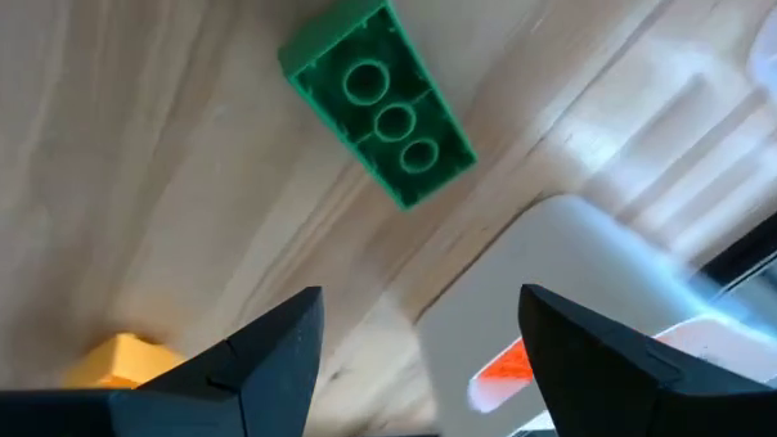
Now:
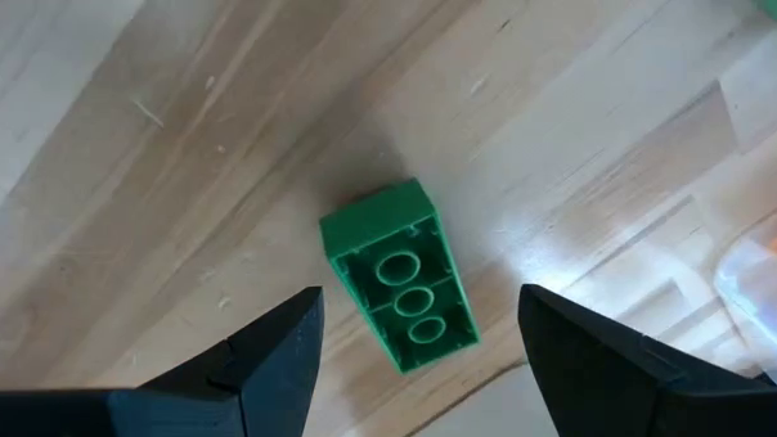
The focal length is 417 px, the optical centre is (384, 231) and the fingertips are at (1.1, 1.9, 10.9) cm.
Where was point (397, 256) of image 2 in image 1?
[360, 67]
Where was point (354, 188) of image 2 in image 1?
[306, 6]
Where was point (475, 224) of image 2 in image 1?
[450, 36]
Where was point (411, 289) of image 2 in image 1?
[387, 108]
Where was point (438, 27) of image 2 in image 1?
out of view
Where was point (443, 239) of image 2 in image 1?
[404, 37]
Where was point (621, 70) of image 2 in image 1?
out of view
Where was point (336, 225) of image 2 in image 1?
[293, 46]
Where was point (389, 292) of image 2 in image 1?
[368, 116]
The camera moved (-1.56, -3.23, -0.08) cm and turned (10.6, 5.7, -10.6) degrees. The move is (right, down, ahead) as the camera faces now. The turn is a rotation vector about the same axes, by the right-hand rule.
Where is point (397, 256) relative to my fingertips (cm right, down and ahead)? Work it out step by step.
Match in image 1: (360, 67)
Lens distortion: small
Without the rotation = (360, 67) rotated by (-10.6, -5.7, 10.6) degrees = (343, 145)
Shift in y = 145 − 256 = -111 px
Pixels from centre = 145 − 231 = -86 px
Depth = (focal length × move down − pixels from centre × move ahead) / shift = (417 × (-3.23) − (-86) × (-0.08)) / (-111) = (-1346.91 − 6.88) / (-111) = -1353.79 / (-111) = 12.2 cm
Right of the camera = (x − centre x) × depth / focal length = (397 − 384) × 12.2 / 417 = 0.4 cm
Down from the camera = (y − centre y) × depth / focal length = (256 − 231) × 12.2 / 417 = 0.7 cm
From the fingertips = (right, down, depth) − fingertips = (0.4, 0.7, 12.2) − (1.1, 1.9, 10.9) = (-0.7, -1.2, 1.3) cm
Between the fingers? no
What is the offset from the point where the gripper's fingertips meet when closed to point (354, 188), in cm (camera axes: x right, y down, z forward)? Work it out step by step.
Match in image 1: (306, 6)
Lens distortion: small
Without the rotation = (306, 6) rotated by (-10.6, -5.7, 10.6) degrees = (304, 81)
Shift in y = 81 − 188 = -107 px
Pixels from centre = 81 − 231 = -150 px
Depth = (focal length × move down − pixels from centre × move ahead) / shift = (417 × (-3.23) − (-150) × (-0.08)) / (-107) = (-1346.91 − 12) / (-107) = -1358.91 / (-107) = 12.7 cm
Right of the camera = (x − centre x) × depth / focal length = (354 − 384) × 12.7 / 417 = -0.9 cm
Down from the camera = (y − centre y) × depth / focal length = (188 − 231) × 12.7 / 417 = -1.3 cm
From the fingertips = (right, down, depth) − fingertips = (-0.9, -1.3, 12.7) − (1.1, 1.9, 10.9) = (-2.0, -3.2, 1.8) cm
Between the fingers? no
